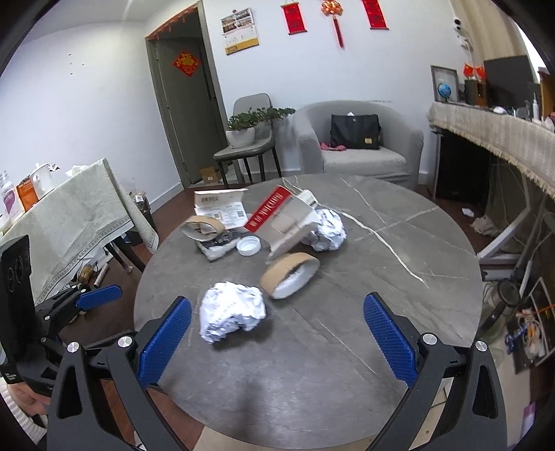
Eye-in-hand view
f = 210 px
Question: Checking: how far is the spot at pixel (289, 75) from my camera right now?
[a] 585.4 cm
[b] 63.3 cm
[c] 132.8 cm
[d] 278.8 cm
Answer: [c]

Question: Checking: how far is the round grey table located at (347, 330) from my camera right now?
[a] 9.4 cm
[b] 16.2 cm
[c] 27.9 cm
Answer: [b]

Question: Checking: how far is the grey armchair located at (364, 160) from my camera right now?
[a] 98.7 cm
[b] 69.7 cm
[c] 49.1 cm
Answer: [a]

